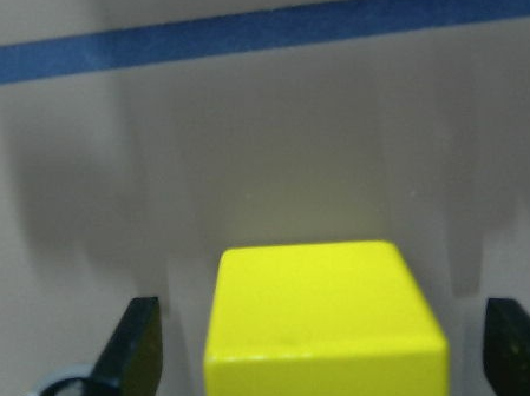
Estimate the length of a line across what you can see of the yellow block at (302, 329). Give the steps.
Actual size ~ 5.3 cm
Endpoints: (208, 329), (440, 329)
Size in pixels = 440 - 208 = 232 px
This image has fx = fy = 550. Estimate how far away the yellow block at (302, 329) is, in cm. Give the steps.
Depth = focal length * actual size / size in pixels = 550 * 5.3 / 232 = 12.6 cm
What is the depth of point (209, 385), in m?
0.119
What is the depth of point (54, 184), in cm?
16.3
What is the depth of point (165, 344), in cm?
17.6
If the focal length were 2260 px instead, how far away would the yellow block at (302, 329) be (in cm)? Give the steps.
Depth = focal length * actual size / size in pixels = 2260 * 5.3 / 232 = 51.6 cm
